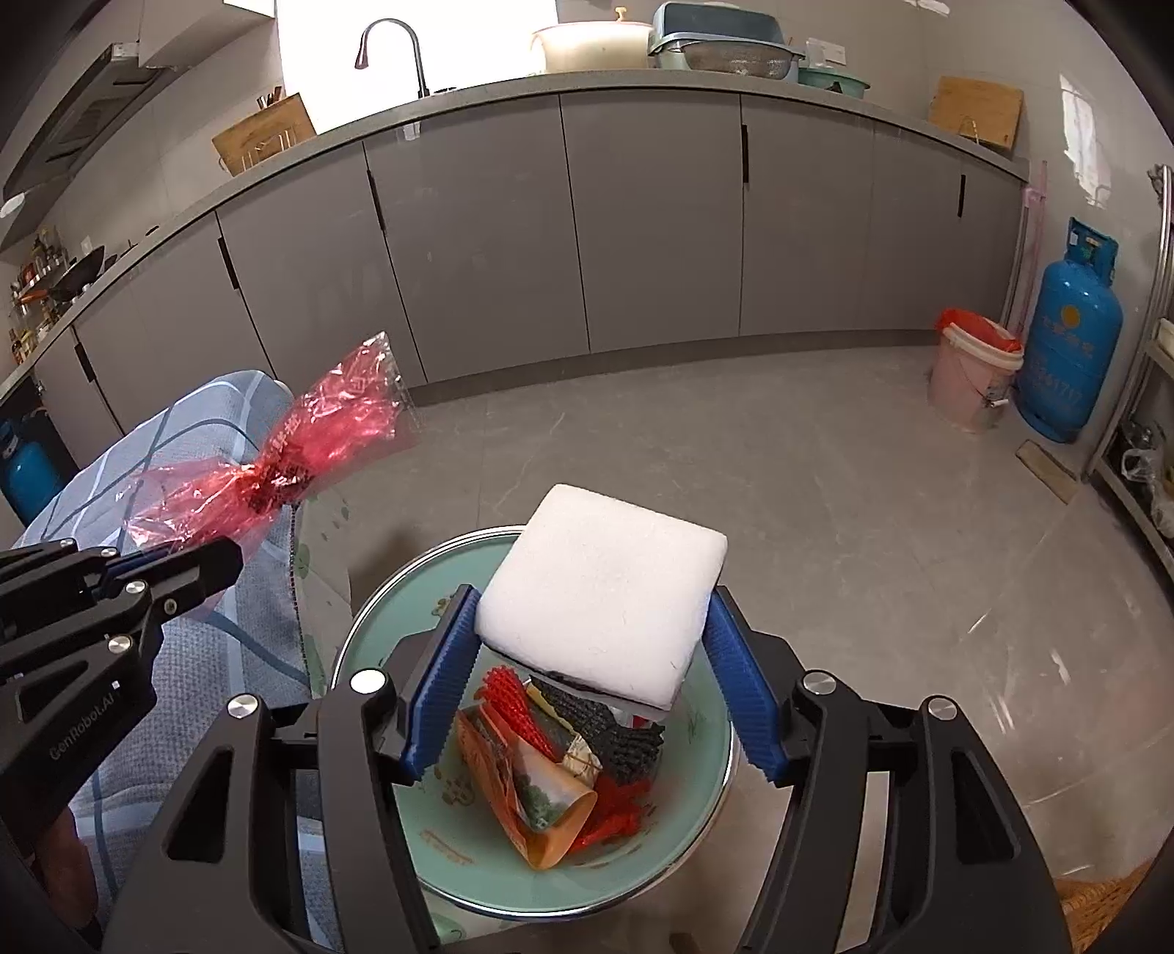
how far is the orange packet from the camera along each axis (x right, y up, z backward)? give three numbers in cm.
(-3.7, -19.2, -23.3)
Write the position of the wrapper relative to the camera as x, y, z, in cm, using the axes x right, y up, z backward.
(-9.7, 0.9, -12.7)
